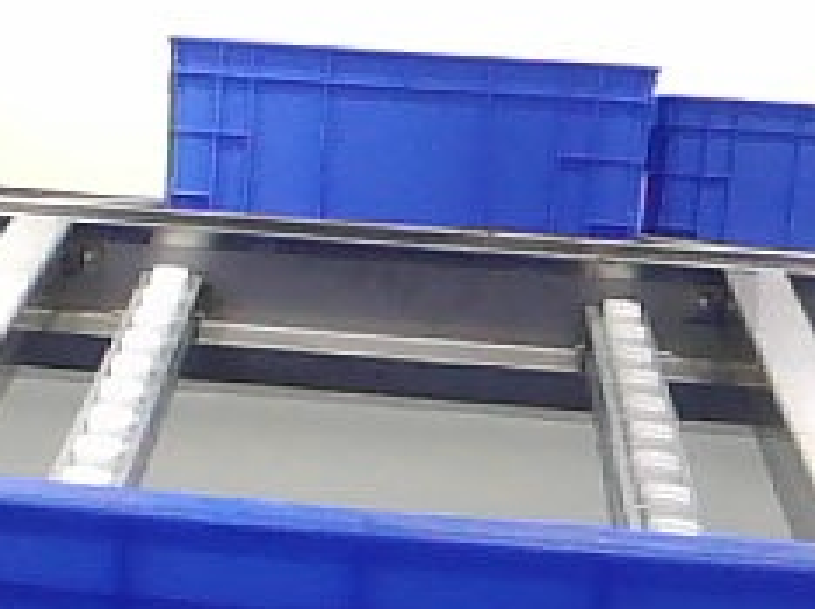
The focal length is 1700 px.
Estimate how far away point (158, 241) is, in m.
1.125
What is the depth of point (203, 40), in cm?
142.2
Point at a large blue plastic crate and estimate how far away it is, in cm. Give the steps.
Location: (283, 127)
Endpoints: (174, 123), (643, 153)
Span in pixels = √((643 − 174)² + (153 − 123)²) = 470 px
Physical span ≈ 39.4 cm
Distance from the camera = focal length × physical span ÷ span in pixels = 1700 × 39.4 ÷ 470 = 142.5 cm
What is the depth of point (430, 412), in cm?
108.5
